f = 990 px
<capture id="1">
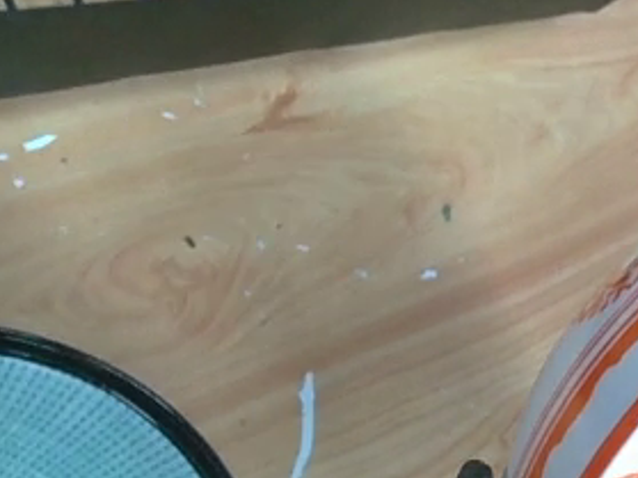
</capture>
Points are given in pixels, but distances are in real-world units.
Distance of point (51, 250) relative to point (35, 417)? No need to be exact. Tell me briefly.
Estimated: 85 millimetres.
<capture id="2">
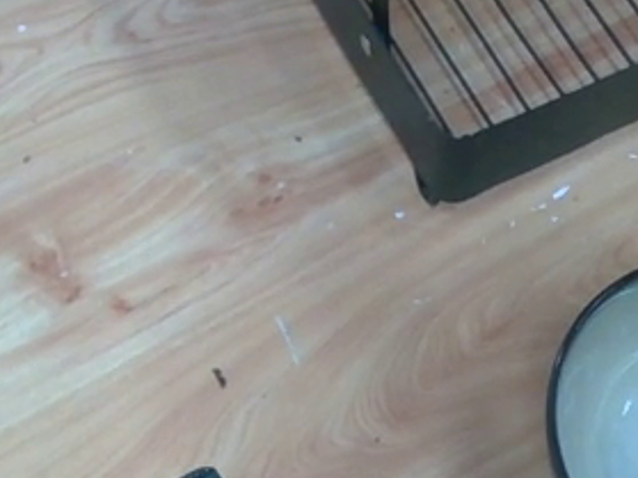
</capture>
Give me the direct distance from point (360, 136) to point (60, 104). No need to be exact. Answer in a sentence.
It's about 125 millimetres.
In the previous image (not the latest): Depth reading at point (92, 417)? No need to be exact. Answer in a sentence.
That's 207 millimetres.
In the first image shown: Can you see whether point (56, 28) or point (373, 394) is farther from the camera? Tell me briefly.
Probably point (373, 394).
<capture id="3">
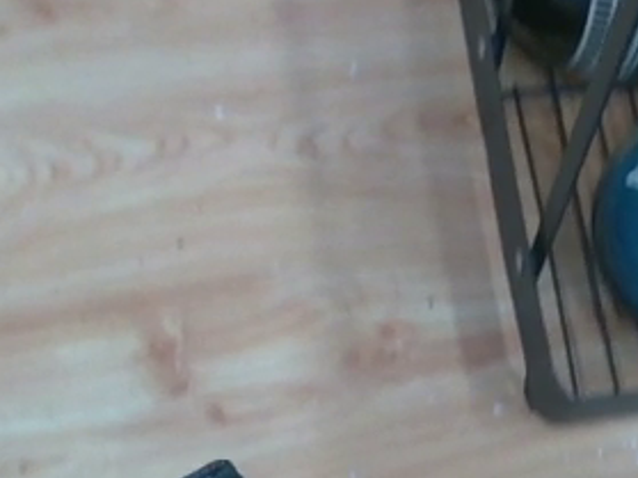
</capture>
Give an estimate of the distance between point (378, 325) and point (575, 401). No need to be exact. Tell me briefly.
99 millimetres
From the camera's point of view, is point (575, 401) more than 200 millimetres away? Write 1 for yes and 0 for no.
1
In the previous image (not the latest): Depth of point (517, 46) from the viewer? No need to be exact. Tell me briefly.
457 millimetres, roughly.
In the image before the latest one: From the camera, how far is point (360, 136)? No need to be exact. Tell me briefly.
440 millimetres.
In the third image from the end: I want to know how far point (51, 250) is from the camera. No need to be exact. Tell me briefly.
284 millimetres or so.
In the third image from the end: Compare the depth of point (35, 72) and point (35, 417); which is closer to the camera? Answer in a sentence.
Point (35, 417) is nearer the lens.
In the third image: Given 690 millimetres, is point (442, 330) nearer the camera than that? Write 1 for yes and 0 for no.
1
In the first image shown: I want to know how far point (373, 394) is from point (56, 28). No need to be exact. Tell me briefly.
Best guess: 140 millimetres.
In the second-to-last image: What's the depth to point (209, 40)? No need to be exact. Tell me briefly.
Estimated at 466 millimetres.
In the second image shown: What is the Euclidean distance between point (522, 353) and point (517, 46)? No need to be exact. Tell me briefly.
Estimated: 149 millimetres.
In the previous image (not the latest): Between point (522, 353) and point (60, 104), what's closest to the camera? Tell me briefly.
Closer: point (522, 353)
